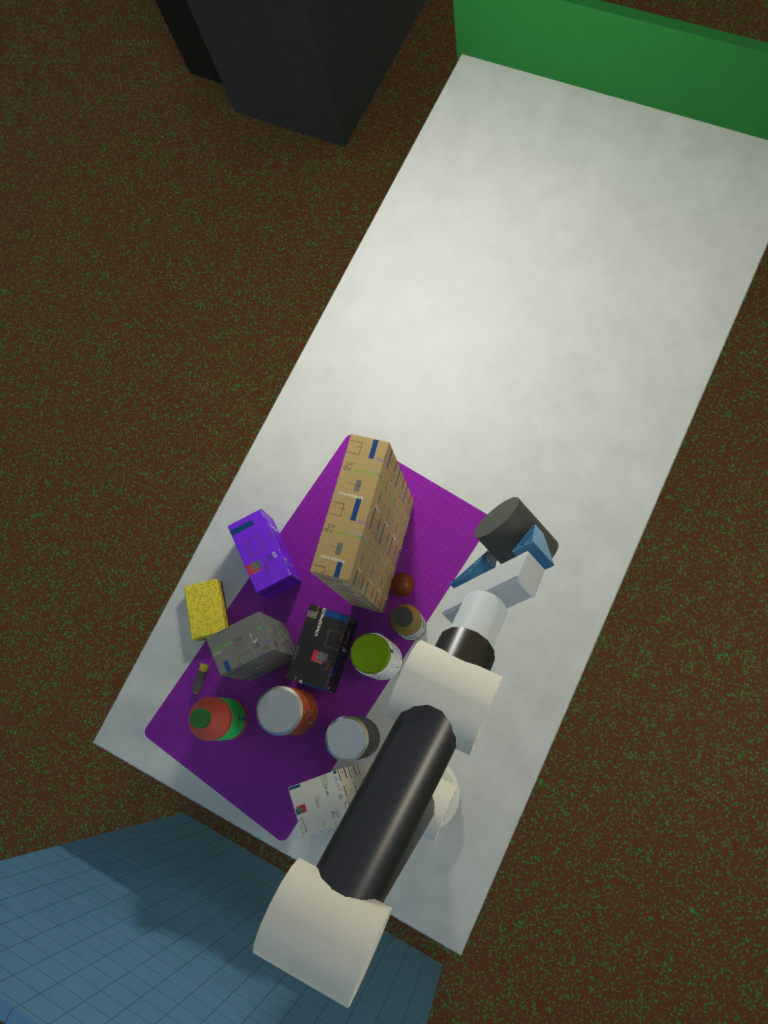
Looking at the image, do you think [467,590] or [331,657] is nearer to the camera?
[467,590]

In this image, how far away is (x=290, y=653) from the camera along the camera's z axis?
131.0 cm

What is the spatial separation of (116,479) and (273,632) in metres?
1.184

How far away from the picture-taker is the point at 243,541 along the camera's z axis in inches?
53.20

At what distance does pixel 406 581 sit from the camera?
4.360ft

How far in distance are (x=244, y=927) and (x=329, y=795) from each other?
1.870ft

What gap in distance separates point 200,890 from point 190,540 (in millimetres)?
919

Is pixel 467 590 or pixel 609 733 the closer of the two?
pixel 467 590

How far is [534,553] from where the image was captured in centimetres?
92.4

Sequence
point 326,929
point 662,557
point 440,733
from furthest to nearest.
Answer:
1. point 662,557
2. point 440,733
3. point 326,929

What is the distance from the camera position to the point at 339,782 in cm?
110.3

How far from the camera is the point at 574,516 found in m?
1.355

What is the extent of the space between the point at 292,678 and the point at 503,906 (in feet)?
3.102

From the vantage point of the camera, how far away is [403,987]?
157.4 cm

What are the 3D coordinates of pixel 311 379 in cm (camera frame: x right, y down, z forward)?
(-13.5, -24.6, 149.2)

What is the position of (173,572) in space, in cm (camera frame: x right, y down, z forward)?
(-56.6, 16.3, 216.1)

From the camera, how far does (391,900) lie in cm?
124.2

